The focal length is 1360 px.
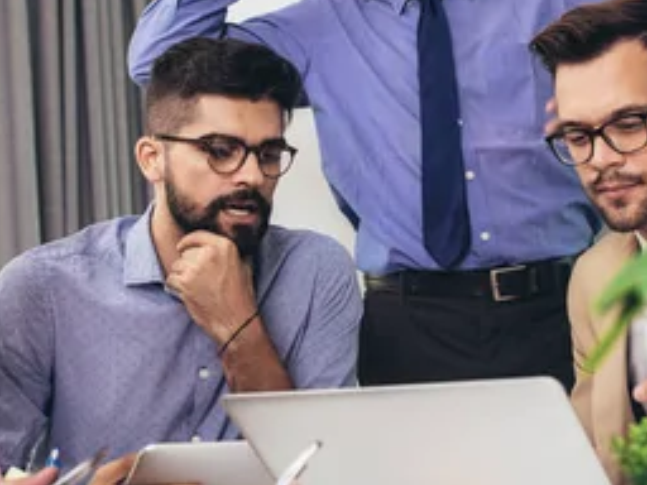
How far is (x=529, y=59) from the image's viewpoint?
2.55 metres

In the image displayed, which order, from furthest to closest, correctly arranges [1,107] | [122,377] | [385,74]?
1. [1,107]
2. [385,74]
3. [122,377]

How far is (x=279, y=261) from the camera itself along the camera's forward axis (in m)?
2.33

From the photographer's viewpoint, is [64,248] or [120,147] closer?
[64,248]

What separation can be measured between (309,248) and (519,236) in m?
0.39

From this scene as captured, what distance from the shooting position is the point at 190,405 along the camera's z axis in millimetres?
2203

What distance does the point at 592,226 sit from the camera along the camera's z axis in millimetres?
2557

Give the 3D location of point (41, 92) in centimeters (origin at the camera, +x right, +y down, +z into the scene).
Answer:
(-93, -49, 448)

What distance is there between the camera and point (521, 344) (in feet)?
7.73

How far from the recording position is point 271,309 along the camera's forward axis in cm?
230

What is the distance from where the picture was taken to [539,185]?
2499 mm

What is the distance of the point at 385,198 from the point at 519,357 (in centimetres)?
42

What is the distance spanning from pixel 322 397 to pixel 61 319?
36.4 inches

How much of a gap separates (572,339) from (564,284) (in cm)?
25

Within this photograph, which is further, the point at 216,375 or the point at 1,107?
the point at 1,107

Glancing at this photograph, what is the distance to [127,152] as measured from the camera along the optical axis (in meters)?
4.60

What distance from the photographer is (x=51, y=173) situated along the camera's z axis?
446 centimetres

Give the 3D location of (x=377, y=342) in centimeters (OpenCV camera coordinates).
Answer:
(10, 18, 249)

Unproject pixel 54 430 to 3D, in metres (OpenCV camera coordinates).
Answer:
(-0.43, 0.30, 2.18)

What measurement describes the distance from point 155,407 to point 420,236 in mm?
612

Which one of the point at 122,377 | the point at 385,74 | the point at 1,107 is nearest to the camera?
the point at 122,377

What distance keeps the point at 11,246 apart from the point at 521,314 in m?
2.39
